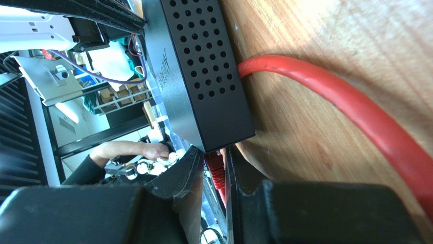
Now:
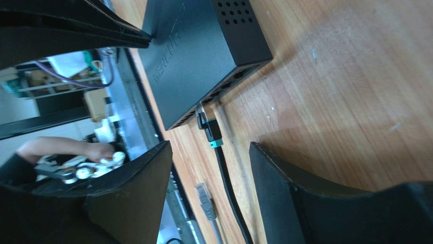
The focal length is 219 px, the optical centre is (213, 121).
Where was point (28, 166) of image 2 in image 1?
[98, 167]
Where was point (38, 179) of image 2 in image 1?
[105, 176]
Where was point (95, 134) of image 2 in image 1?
[147, 135]
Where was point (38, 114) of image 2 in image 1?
[109, 126]
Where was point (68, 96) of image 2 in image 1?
[131, 108]
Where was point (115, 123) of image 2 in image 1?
[160, 123]
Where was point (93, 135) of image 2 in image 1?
[146, 136]
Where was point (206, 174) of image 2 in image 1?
hidden
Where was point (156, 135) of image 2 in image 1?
hidden
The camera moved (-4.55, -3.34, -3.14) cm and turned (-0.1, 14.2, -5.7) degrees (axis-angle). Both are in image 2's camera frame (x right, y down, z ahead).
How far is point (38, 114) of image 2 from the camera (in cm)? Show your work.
Same point in image 1: (109, 126)
Lens distortion: small
With the camera's turn undone = (109, 126) rotated by (0.1, -14.2, 5.7) degrees = (32, 111)
Disparity in x = 32 − 38 = -6 px, too small to triangulate
Estimated depth ≈ 370.4 cm
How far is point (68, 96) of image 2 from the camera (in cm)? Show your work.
Same point in image 1: (131, 108)
Lens distortion: small
With the camera's turn undone = (131, 108) rotated by (0.1, -14.2, 5.7) degrees = (63, 94)
Disparity in x = 63 − 68 = -5 px, too small to triangulate
Estimated depth ≈ 412.3 cm
